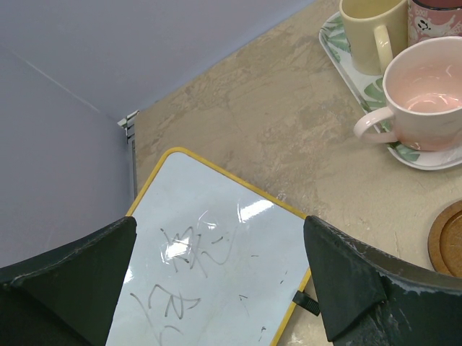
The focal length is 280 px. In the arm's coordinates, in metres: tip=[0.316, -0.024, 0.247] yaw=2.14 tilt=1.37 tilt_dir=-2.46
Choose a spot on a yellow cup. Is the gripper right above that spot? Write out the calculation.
Yellow cup: at (374, 23)
Where the gripper would land: (320, 281)
Offset right in the image ~ 0.124 m
Offset up in the image ~ 0.255 m
Image right, in the arm's axes = (cos(yaw), sin(yaw)) = (cos(2.14), sin(2.14)) = (-0.539, 0.842)
Image up, in the arm's axes = (-sin(yaw), cos(yaw)) = (-0.842, -0.539)
Move = offset right * image right + offset up * image up = 0.124 * (-0.539, 0.842) + 0.255 * (-0.842, -0.539) = (-0.282, -0.033) m
New position = tip + move = (0.316, -0.024) + (-0.282, -0.033) = (0.034, -0.057) m
Length of the move = sqrt((-0.282)**2 + (-0.033)**2) = 0.284 m
Lined up (within 0.02 m)? 0.284 >= 0.02, so no
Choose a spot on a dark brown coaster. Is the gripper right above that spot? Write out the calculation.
Dark brown coaster: at (445, 237)
Where the gripper would land: (320, 281)
Offset right in the image ~ 0.131 m
Offset up in the image ~ 0.032 m
Image right, in the arm's axes = (cos(yaw), sin(yaw)) = (cos(2.14), sin(2.14)) = (-0.539, 0.842)
Image up, in the arm's axes = (-sin(yaw), cos(yaw)) = (-0.842, -0.539)
Move = offset right * image right + offset up * image up = 0.131 * (-0.539, 0.842) + 0.032 * (-0.842, -0.539) = (-0.098, 0.093) m
New position = tip + move = (0.316, -0.024) + (-0.098, 0.093) = (0.218, 0.069) m
Length of the move = sqrt((-0.098)**2 + 0.093**2) = 0.135 m
Lined up (within 0.02 m)? 0.135 >= 0.02, so no
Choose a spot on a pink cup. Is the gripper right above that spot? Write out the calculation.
Pink cup: at (422, 78)
Where the gripper would land: (320, 281)
Offset right in the image ~ 0.157 m
Offset up in the image ~ 0.197 m
Image right, in the arm's axes = (cos(yaw), sin(yaw)) = (cos(2.14), sin(2.14)) = (-0.539, 0.842)
Image up, in the arm's axes = (-sin(yaw), cos(yaw)) = (-0.842, -0.539)
Move = offset right * image right + offset up * image up = 0.157 * (-0.539, 0.842) + 0.197 * (-0.842, -0.539) = (-0.250, 0.026) m
New position = tip + move = (0.316, -0.024) + (-0.250, 0.026) = (0.066, 0.002) m
Length of the move = sqrt((-0.250)**2 + 0.026**2) = 0.251 m
Lined up (within 0.02 m)? 0.251 >= 0.02, so no
